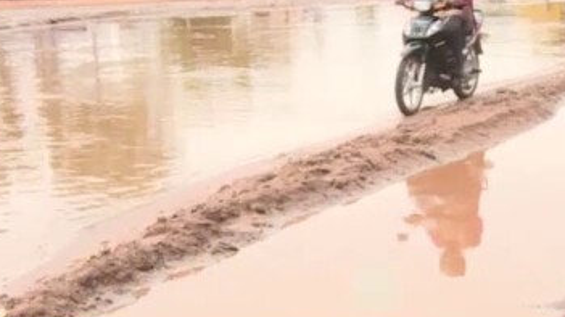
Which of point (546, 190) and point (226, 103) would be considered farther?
point (226, 103)

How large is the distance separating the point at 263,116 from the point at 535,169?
3.35 m

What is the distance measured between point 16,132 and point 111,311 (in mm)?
5192

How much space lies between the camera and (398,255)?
239 inches

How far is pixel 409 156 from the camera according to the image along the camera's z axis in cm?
811

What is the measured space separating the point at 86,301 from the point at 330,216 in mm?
1949

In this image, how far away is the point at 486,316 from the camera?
5.15 m

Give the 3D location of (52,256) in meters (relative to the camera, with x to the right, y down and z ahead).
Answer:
(-1.33, 0.57, 6.30)

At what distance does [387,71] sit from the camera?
13.3 meters

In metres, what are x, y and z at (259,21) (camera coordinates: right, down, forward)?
(-0.46, -2.80, 21.97)

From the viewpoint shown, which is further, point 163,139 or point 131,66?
point 131,66

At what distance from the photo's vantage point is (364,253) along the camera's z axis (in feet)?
20.0

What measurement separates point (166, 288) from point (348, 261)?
1.03 m

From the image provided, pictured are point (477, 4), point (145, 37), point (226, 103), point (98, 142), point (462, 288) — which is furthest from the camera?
point (477, 4)

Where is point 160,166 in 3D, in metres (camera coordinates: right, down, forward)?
(-0.96, 0.06, 8.48)

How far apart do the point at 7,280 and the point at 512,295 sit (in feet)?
8.81

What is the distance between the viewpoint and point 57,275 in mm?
5723

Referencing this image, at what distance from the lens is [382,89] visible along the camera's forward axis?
1187cm

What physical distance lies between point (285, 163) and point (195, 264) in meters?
2.30

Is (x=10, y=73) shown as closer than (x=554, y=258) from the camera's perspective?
No

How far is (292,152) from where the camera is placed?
8.76 m

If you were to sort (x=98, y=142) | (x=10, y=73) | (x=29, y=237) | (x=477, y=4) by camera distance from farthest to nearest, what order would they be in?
(x=477, y=4) → (x=10, y=73) → (x=98, y=142) → (x=29, y=237)

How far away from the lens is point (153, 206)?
287 inches
